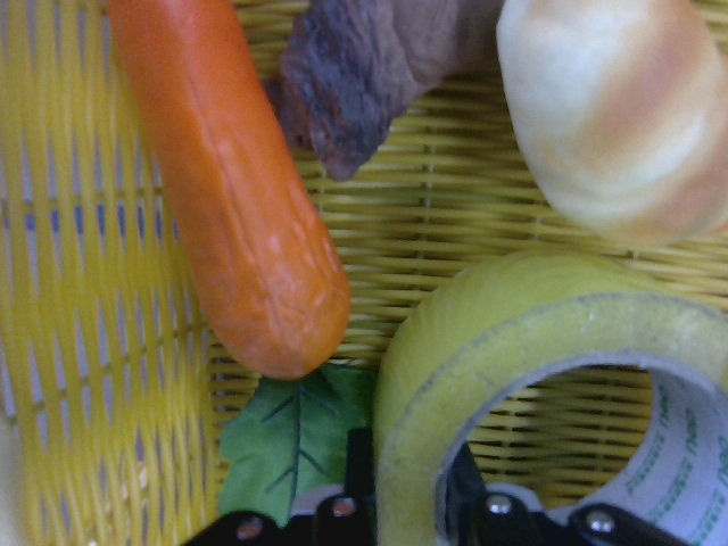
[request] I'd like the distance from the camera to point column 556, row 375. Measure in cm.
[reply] ~18.1 centimeters
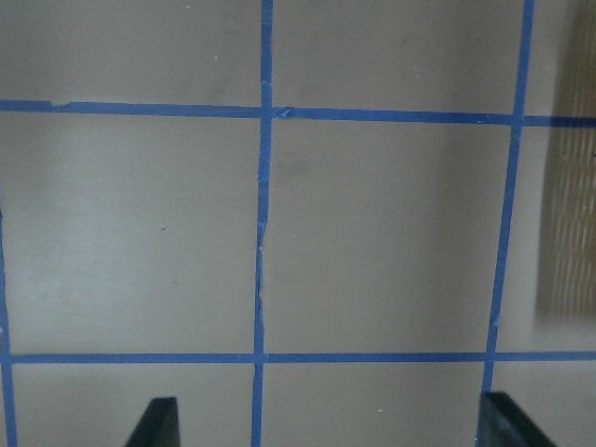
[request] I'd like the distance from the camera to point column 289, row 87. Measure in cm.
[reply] ~44.4 centimeters
